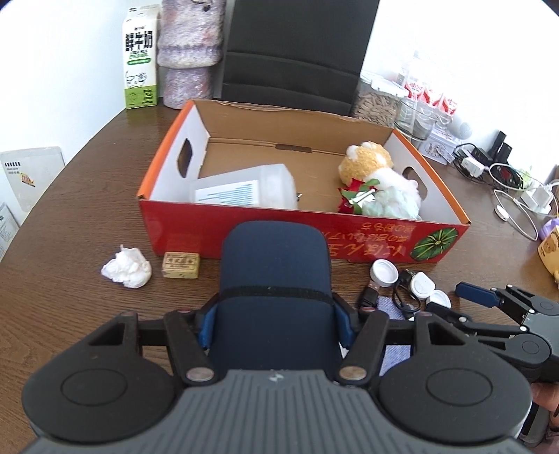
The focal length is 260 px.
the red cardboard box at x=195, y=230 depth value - 20.3 cm
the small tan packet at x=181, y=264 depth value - 21.4 cm
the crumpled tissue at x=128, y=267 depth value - 19.2 cm
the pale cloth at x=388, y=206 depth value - 23.5 cm
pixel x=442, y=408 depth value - 3.9 cm
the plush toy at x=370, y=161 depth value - 30.7 cm
